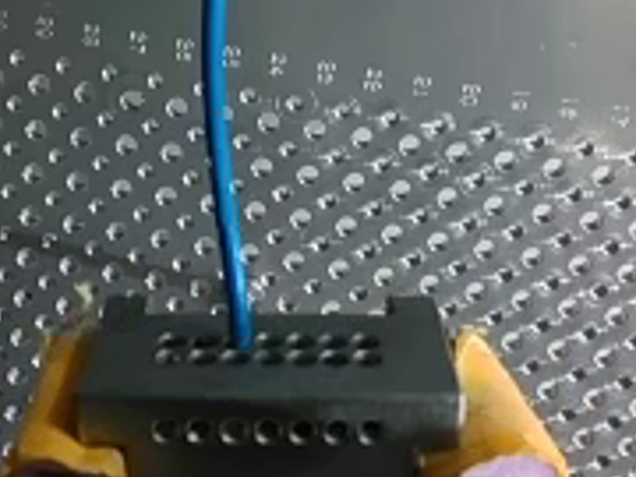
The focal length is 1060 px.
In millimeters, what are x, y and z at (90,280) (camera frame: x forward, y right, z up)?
(476, -103, -19)

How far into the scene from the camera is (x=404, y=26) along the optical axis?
0.432 m

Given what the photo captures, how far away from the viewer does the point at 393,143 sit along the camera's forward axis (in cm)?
44.8

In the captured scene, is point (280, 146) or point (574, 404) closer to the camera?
point (280, 146)

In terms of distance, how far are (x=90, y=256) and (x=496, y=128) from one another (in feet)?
0.609

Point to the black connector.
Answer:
[270,390]

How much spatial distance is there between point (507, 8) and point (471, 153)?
0.198 ft

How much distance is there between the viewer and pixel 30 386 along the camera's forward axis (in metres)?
0.494

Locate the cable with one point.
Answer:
(217, 37)

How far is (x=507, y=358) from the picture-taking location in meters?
0.477

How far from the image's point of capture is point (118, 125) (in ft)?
1.481

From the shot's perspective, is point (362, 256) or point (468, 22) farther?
point (362, 256)

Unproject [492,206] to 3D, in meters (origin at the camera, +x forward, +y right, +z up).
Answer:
(0.458, 0.074, 0.014)

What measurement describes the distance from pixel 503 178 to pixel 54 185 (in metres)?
0.194

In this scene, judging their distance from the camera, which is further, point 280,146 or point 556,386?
point 556,386

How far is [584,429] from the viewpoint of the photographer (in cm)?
48.8

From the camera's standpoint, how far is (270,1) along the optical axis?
43.1 cm

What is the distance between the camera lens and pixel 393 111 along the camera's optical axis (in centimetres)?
44.4

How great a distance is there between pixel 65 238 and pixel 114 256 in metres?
0.024
